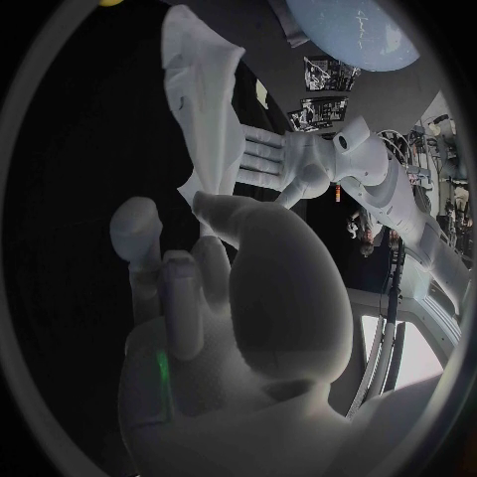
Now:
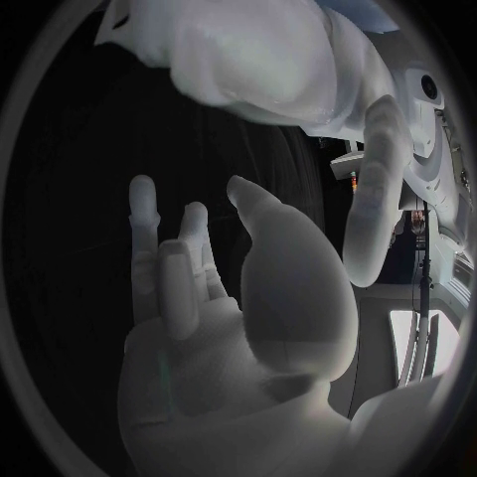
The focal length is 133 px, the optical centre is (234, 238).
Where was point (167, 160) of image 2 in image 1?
[161, 146]
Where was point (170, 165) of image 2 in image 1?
[164, 151]
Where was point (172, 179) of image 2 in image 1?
[164, 164]
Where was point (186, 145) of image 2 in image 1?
[180, 133]
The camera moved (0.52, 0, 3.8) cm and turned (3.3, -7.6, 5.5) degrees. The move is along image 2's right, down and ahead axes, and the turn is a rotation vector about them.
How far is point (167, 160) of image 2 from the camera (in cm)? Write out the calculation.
In image 1: (161, 146)
Lens distortion: too large to triangulate
Estimated depth ≈ 40.3 cm
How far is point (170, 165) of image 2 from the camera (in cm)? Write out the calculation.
In image 1: (164, 151)
Lens distortion: too large to triangulate
Estimated depth ≈ 41.3 cm
